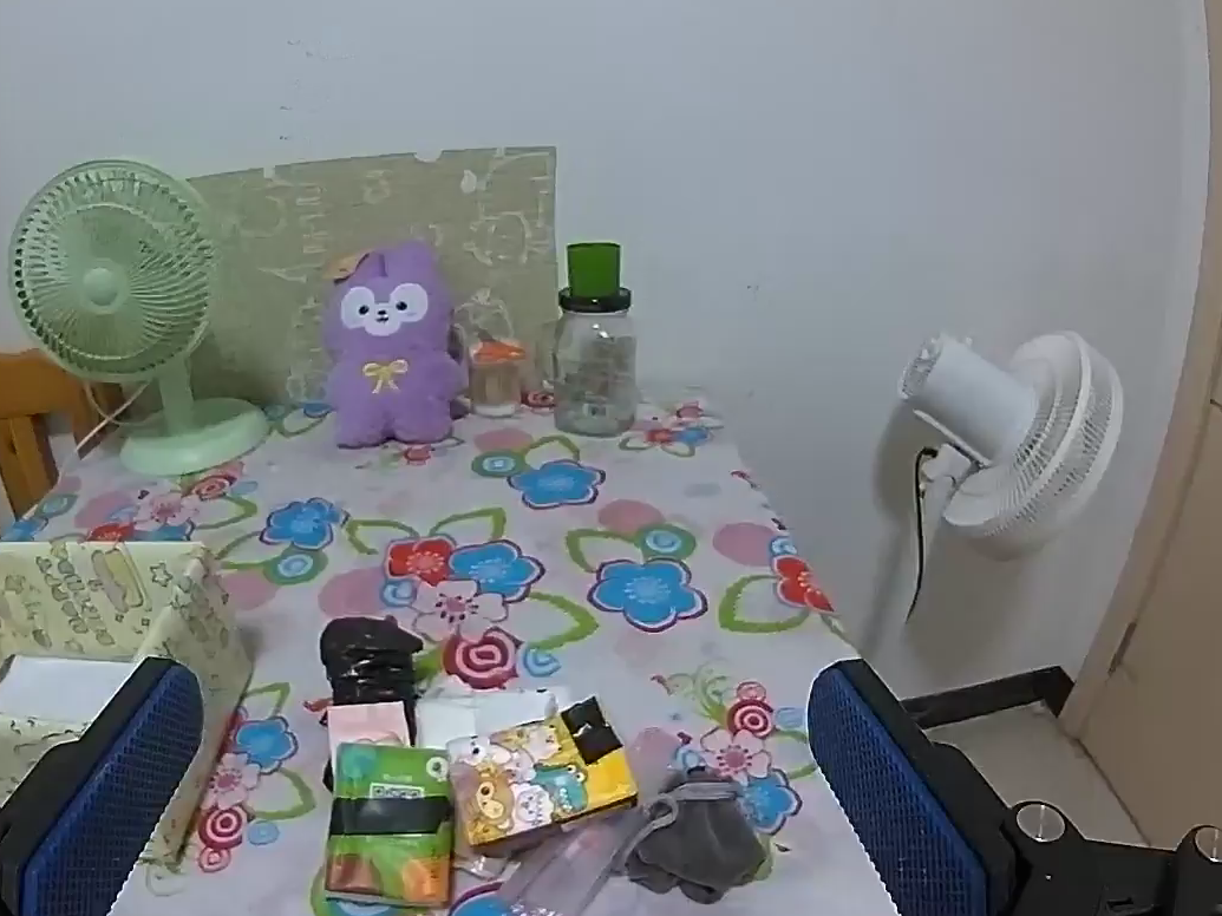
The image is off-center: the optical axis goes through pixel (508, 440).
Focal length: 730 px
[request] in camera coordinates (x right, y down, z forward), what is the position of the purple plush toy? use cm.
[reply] (-10.8, -8.0, 71.1)
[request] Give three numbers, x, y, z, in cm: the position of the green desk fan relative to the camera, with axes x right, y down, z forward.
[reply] (-34.7, -17.7, 56.2)
